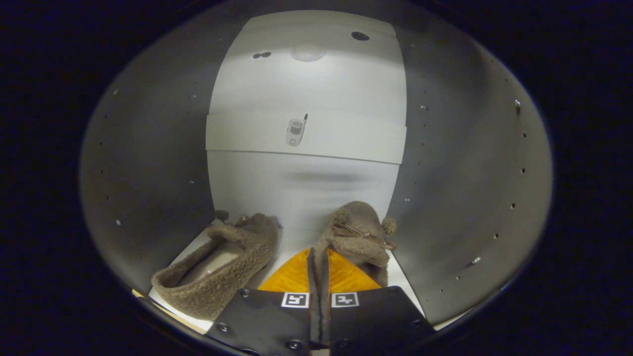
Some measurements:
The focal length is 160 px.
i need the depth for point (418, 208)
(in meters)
From the viewpoint of this photo, point (418, 208) is 0.185 m away.
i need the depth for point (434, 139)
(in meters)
From the viewpoint of this photo, point (434, 139) is 0.155 m away.
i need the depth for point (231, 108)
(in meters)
From the viewpoint of this photo, point (231, 108) is 0.214 m away.
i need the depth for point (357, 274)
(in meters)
From the viewpoint of this photo, point (357, 274) is 0.093 m away.
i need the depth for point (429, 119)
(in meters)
From the viewpoint of this photo, point (429, 119) is 0.159 m away.
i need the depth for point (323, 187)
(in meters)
From the viewpoint of this photo, point (323, 187) is 0.262 m away.
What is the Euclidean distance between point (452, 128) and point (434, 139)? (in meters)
As the crow flies, point (452, 128) to point (434, 139) is 0.036 m.
